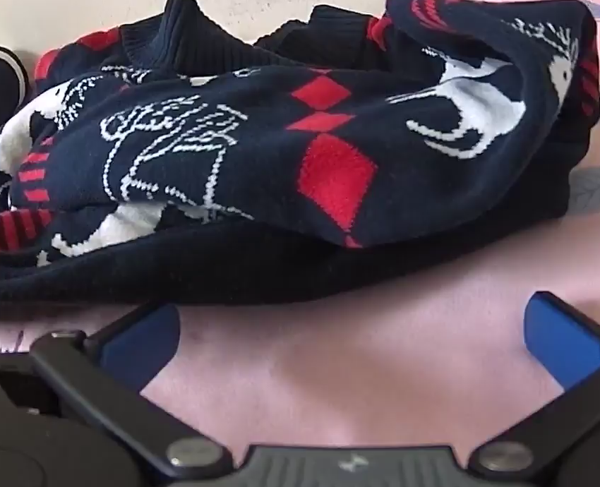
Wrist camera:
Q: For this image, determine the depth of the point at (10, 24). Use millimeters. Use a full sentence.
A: Measured from the camera, the point at (10, 24) is 469mm away.
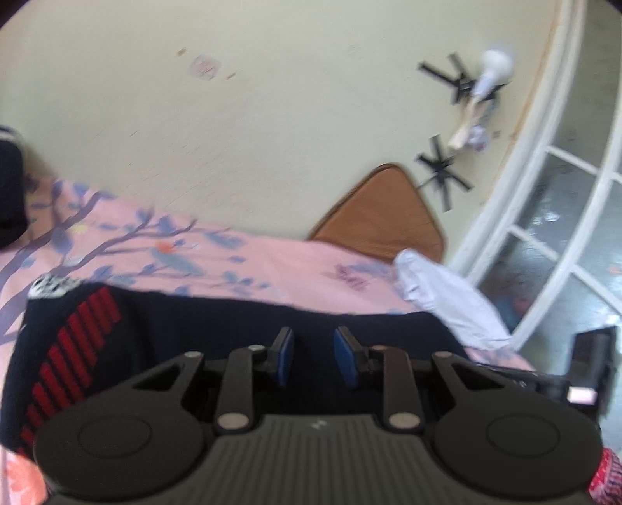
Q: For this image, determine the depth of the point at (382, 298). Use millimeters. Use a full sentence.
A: Measured from the camera, the point at (382, 298) is 395mm away.
